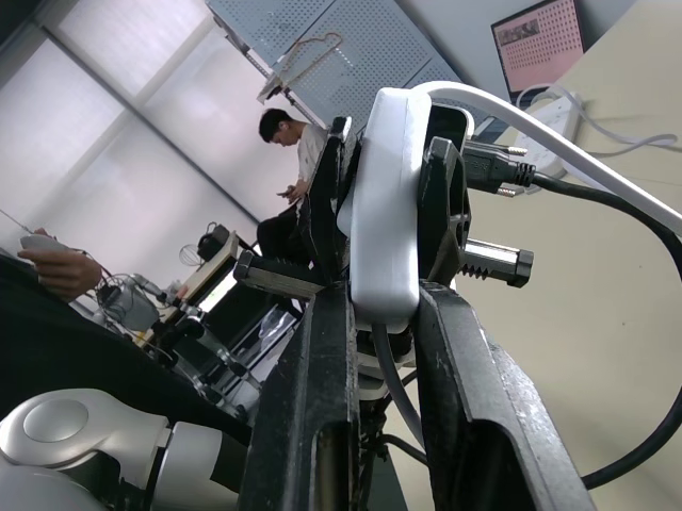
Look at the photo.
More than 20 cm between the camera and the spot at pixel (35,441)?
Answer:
yes
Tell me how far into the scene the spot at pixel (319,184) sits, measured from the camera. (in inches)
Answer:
Close to 4.3 in.
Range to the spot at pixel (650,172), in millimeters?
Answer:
It's roughly 412 mm from the lens.
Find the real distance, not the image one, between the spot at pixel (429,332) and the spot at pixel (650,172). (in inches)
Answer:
Roughly 18.0 in in a straight line.
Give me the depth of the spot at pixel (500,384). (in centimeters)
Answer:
Approximately 6.2 cm.
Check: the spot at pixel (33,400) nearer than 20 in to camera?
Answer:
yes
